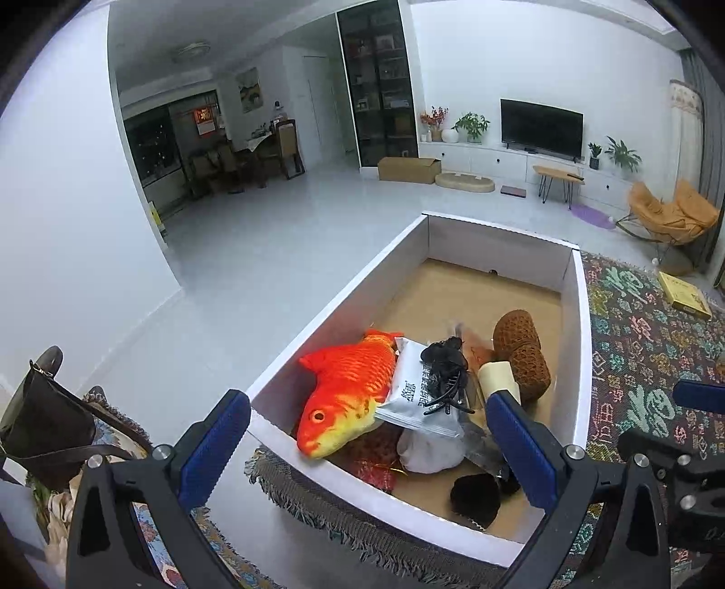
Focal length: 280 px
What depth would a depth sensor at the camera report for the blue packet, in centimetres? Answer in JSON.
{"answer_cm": null}
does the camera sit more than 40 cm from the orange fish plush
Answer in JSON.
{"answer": false}
